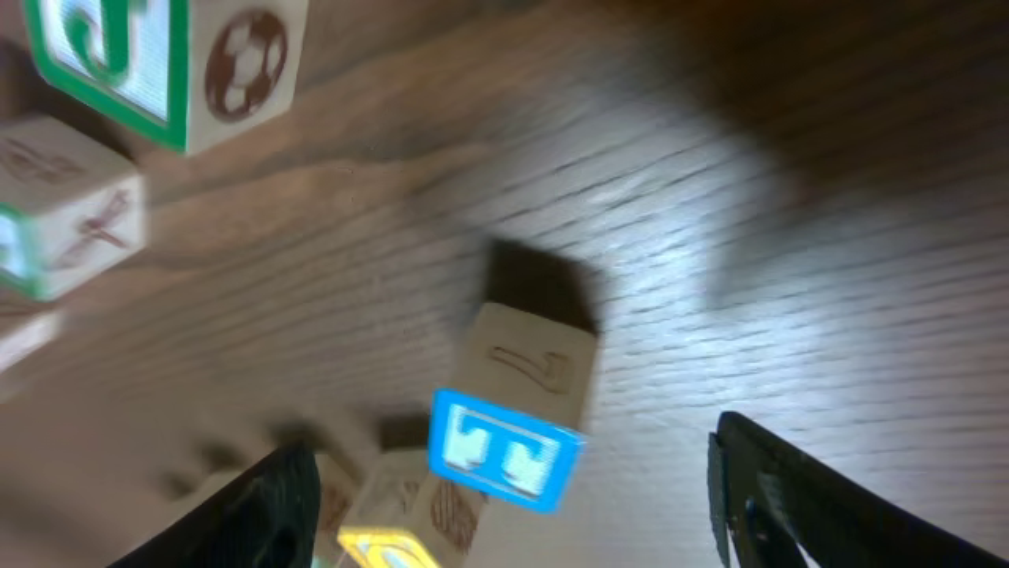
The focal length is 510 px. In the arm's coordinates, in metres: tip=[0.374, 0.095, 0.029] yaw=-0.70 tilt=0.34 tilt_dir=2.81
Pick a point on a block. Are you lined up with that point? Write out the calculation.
Block: pixel (180, 65)
Spot straight below the gripper: (516, 426)
Offset right in the picture ≈ -0.054 m
Offset up in the picture ≈ 0.066 m
Picture right, in the arm's axes = (cos(yaw), sin(yaw)) = (cos(-0.70), sin(-0.70)) = (0.765, -0.644)
Picture up, in the arm's axes = (-sin(yaw), cos(yaw)) = (0.644, 0.765)
Move = offset right · picture right + offset up · picture up = -0.054 · (0.765, -0.644) + 0.066 · (0.644, 0.765) = (0.001, 0.085) m
New position = tip + move = (0.374, 0.095) + (0.001, 0.085) = (0.375, 0.180) m
Distance to move = √(0.001² + 0.085²) = 0.085 m
Lined up (within 0.02 m)? 0.085 ≥ 0.02, so no
